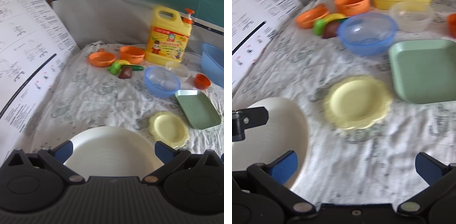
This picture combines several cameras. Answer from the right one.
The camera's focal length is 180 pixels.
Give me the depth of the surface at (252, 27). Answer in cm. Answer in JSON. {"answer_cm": 46.9}
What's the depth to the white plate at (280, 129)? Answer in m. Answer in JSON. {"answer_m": 0.267}
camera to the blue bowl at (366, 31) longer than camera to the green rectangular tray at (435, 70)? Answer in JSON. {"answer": true}
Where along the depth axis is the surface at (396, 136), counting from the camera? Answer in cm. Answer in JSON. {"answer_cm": 22.1}
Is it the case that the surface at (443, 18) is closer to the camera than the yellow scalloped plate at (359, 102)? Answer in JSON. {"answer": false}
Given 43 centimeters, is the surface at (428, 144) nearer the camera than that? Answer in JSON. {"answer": true}
